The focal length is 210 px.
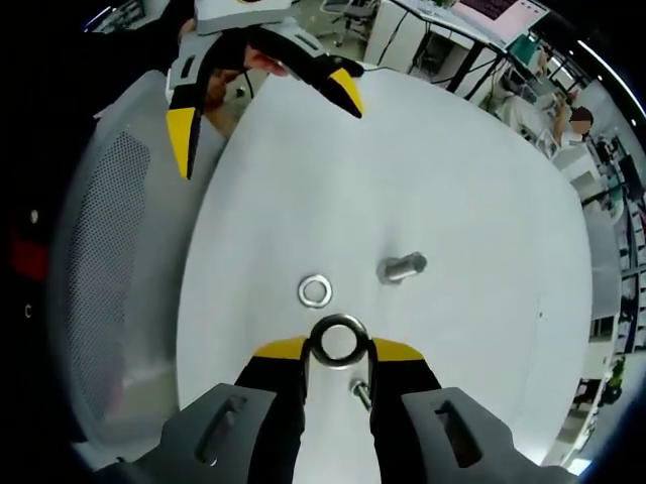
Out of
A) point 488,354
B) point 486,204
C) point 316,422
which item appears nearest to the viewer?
point 316,422

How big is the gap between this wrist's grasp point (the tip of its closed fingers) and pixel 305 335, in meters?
0.091

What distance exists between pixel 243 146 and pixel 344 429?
0.378 m

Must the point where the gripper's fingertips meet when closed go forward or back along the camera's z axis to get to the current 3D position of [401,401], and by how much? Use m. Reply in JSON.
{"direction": "back", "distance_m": 0.072}

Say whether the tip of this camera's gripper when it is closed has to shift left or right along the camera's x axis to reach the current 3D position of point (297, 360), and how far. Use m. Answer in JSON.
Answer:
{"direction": "left", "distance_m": 0.018}

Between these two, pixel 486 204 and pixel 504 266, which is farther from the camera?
pixel 486 204

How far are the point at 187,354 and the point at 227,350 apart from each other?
0.057m

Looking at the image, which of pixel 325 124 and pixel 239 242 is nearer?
pixel 239 242

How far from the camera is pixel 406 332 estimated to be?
0.714 feet

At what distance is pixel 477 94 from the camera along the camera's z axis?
1.129m

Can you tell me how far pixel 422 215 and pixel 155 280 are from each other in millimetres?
333

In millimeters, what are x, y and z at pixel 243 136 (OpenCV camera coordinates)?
(-122, -154, 254)

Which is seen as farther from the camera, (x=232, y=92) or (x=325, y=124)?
(x=232, y=92)

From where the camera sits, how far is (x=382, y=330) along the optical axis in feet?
0.707

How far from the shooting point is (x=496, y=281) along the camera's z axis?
0.247 m

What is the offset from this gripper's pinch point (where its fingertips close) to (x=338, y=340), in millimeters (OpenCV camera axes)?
(4, 36, 83)

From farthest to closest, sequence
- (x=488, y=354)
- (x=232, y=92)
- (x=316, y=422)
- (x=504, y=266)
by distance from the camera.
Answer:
(x=232, y=92)
(x=504, y=266)
(x=488, y=354)
(x=316, y=422)

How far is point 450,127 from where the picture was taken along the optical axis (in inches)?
12.14

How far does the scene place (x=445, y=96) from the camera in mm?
338

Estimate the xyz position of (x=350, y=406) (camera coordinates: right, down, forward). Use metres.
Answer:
(0.022, 0.179, 0.191)

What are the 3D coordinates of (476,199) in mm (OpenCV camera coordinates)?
(229, -75, 275)

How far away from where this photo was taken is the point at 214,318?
0.652ft

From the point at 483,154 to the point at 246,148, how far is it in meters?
0.412

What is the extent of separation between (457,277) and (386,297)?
105mm

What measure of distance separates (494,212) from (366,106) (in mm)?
272

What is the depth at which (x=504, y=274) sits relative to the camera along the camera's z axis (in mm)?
252

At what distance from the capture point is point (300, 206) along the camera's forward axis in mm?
238
